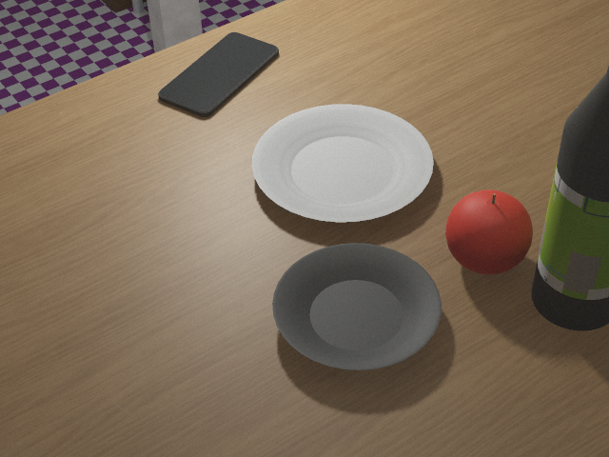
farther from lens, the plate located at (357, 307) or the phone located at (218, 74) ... the phone
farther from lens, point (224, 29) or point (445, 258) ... point (224, 29)
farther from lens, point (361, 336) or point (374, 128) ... point (374, 128)
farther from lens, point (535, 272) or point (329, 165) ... point (329, 165)
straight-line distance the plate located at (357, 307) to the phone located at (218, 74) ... 37.4 cm
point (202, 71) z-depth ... 114.0 cm
